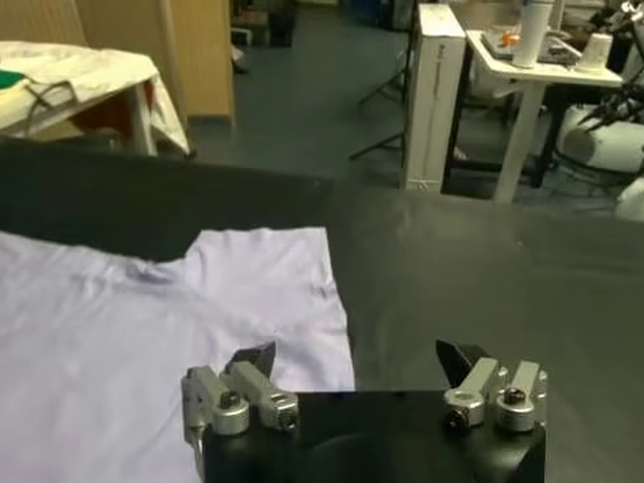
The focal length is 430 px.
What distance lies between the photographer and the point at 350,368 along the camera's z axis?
36.8 cm

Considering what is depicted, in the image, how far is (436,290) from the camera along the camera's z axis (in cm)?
45.3

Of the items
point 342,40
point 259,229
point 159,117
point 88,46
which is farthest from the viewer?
point 342,40

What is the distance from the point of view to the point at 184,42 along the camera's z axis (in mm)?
2522

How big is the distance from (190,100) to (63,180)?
2298mm

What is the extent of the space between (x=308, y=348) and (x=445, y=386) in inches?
4.79

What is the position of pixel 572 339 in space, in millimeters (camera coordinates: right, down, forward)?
(240, 93, 400)

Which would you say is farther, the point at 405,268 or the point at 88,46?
the point at 88,46

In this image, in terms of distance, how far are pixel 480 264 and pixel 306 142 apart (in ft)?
7.764

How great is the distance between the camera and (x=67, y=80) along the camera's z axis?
3.211ft

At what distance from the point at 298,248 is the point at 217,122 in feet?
8.873

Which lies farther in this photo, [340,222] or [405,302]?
[340,222]

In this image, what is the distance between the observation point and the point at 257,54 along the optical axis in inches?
178.52

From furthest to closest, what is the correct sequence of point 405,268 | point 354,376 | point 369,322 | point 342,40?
point 342,40 → point 405,268 → point 369,322 → point 354,376

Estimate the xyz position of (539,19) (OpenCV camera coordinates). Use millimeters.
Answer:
(582, -594, 1134)

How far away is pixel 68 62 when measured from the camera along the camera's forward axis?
44.18 inches

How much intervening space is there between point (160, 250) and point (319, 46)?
192.00 inches

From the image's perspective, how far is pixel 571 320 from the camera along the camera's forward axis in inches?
16.51

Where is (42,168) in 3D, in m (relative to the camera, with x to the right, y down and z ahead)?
(-0.421, -0.109, 0.663)

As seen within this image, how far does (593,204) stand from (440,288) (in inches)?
84.45

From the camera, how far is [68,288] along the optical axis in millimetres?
447

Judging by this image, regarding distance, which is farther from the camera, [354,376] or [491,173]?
[491,173]

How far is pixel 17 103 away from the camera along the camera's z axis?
0.893 meters
